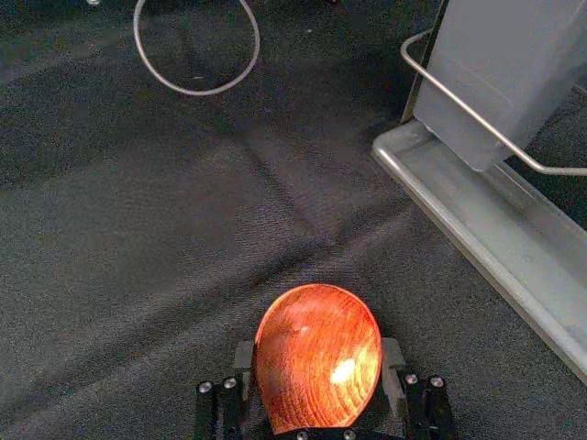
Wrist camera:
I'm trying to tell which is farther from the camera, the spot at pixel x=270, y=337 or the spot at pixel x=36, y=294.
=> the spot at pixel x=36, y=294
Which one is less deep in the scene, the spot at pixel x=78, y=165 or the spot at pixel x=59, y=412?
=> the spot at pixel x=59, y=412
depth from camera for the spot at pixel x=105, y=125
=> 287 mm
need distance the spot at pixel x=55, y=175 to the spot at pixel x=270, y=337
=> 209 mm
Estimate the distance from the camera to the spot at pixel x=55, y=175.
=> 261 mm
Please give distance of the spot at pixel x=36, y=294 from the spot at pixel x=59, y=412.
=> 72 mm
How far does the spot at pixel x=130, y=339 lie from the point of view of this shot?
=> 201 mm
